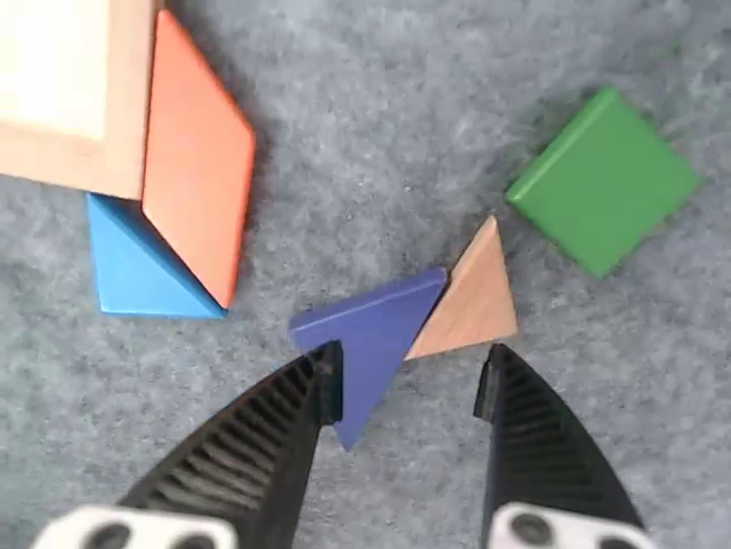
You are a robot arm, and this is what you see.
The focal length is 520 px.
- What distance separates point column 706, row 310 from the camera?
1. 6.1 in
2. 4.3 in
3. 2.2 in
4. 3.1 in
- 1
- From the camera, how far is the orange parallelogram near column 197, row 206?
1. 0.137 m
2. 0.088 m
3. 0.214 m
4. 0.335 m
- 1
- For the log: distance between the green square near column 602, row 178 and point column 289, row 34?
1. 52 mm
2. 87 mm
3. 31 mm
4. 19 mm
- 2
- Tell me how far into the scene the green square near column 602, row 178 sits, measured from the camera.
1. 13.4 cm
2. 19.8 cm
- 1
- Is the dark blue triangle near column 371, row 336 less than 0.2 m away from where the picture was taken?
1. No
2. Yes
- 2
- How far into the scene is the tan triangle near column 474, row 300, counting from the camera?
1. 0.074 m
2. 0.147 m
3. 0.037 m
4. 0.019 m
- 2
